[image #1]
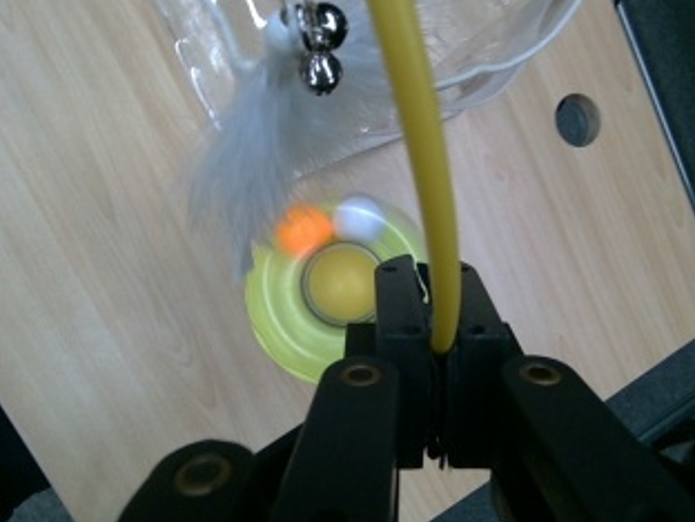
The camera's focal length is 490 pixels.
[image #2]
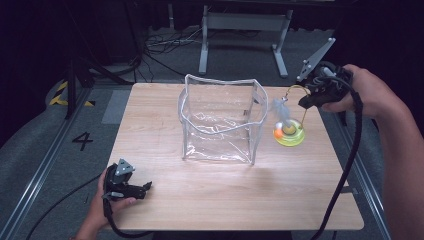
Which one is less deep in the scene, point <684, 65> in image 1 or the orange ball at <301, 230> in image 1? the orange ball at <301, 230> in image 1
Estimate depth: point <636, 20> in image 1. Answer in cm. 119.7 centimetres
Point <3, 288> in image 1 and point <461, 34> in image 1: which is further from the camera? point <461, 34> in image 1
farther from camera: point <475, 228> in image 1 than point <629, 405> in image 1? no
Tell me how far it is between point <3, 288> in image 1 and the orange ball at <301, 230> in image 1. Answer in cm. 28.1 centimetres
